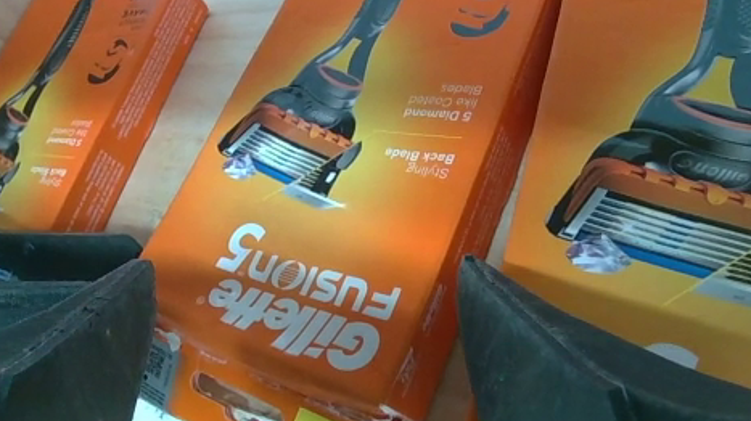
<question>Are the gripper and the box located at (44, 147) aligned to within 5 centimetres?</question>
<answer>no</answer>
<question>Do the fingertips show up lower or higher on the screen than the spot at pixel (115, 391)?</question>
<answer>The fingertips are higher in the shot.</answer>
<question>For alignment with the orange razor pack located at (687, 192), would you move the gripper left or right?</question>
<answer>Going by the photo, right.</answer>
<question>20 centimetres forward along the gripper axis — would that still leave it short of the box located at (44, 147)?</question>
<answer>no</answer>
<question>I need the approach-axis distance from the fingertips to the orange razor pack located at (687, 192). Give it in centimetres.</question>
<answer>1.0 centimetres forward.</answer>
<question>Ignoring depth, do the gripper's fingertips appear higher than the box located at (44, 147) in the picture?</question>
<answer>No.</answer>
